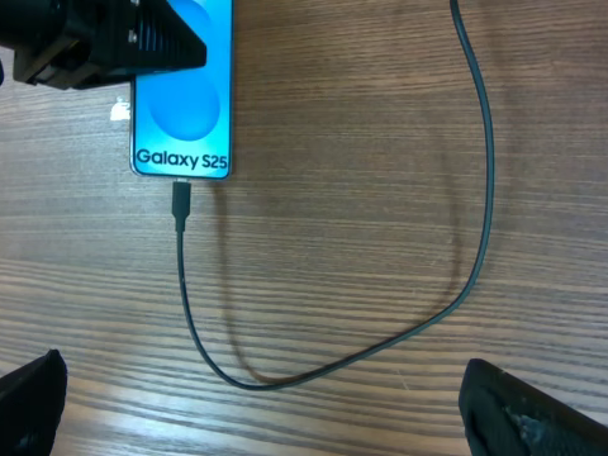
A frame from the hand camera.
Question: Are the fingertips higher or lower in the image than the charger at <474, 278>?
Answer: lower

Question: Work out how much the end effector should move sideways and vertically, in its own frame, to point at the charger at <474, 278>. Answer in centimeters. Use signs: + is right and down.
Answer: +13.2, +6.5

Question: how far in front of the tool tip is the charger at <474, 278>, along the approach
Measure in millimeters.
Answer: 150

